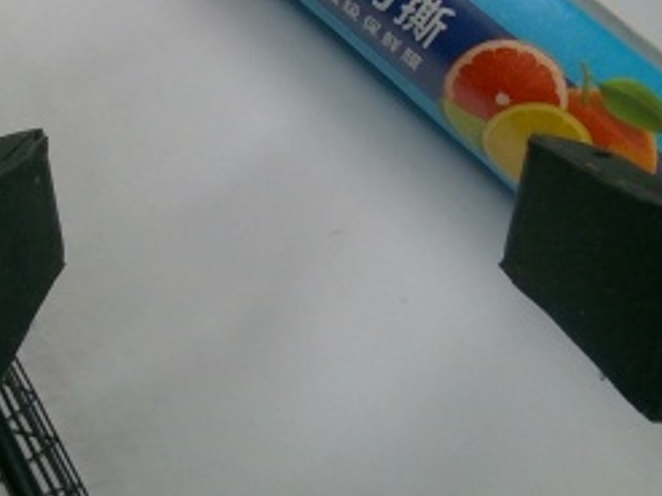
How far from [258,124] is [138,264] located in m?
0.067

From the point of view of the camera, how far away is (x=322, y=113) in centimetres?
21.3

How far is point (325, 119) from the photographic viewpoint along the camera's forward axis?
0.696ft

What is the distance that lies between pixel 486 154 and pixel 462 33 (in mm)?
40

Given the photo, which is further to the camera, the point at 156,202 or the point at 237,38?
the point at 237,38

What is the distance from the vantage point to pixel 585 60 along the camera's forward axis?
0.590 feet

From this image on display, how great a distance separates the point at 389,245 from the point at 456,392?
51 mm

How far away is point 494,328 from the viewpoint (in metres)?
0.202

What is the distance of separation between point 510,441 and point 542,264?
0.354 ft

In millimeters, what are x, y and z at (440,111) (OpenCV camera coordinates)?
(37, -47, 202)

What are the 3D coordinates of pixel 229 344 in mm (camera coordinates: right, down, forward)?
(-30, 29, 171)

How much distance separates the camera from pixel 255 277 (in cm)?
18.2

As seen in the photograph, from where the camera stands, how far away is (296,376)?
174 mm

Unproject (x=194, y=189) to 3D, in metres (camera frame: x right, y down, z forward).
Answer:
(-0.045, -0.019, 0.186)

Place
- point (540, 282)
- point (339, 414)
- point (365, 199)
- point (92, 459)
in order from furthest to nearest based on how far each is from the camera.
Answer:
1. point (365, 199)
2. point (339, 414)
3. point (92, 459)
4. point (540, 282)

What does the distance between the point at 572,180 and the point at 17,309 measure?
85 millimetres

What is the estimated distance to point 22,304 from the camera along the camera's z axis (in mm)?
84

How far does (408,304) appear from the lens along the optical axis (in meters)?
0.195

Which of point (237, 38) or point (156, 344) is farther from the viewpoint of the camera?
point (237, 38)

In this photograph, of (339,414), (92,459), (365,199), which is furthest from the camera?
(365,199)

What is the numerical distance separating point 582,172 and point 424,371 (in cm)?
11.1

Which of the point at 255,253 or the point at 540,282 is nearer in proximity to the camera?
the point at 540,282

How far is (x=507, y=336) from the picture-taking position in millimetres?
202
